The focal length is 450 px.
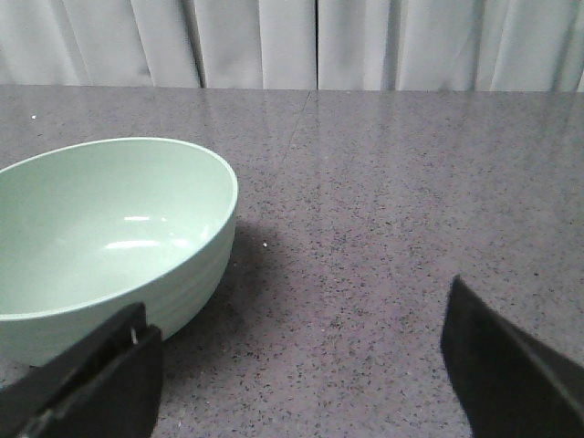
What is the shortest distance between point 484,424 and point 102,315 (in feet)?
0.608

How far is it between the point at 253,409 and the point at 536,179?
0.372m

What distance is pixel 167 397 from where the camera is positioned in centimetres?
28.2

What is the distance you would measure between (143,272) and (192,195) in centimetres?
7.2

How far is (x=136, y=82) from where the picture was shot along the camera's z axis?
2.550 feet

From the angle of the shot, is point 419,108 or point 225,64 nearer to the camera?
point 419,108

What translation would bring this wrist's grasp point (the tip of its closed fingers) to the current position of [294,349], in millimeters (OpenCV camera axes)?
(1, 64, 190)

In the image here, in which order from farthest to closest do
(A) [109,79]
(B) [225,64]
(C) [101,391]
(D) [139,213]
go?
1. (A) [109,79]
2. (B) [225,64]
3. (D) [139,213]
4. (C) [101,391]

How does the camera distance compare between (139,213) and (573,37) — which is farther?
(573,37)

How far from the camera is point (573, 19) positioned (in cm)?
60.9

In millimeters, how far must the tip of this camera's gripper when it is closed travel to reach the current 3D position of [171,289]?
143

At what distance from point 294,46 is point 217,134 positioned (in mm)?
212

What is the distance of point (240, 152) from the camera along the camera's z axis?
54.8cm

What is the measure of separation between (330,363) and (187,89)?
0.563m

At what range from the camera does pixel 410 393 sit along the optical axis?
27.6cm

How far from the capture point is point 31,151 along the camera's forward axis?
568 mm

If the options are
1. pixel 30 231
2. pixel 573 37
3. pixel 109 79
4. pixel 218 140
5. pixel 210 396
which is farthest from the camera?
pixel 109 79

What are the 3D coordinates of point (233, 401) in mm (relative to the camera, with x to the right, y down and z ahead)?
(-34, 118, 277)

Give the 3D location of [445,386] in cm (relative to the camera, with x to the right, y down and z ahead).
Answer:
(9.7, 11.0, 27.9)

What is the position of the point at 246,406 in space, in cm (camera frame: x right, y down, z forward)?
(-2.6, 12.0, 27.4)

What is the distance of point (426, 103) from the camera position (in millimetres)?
648

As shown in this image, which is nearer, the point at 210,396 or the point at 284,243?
the point at 210,396

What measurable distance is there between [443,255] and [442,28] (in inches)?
15.68

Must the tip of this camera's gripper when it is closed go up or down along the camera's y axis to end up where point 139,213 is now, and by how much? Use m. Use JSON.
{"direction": "up", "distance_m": 0.027}

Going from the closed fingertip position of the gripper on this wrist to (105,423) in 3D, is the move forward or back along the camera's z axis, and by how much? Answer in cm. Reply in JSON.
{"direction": "back", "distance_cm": 2.9}

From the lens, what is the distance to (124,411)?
9.5 centimetres

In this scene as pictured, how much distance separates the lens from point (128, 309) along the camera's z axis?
0.351ft
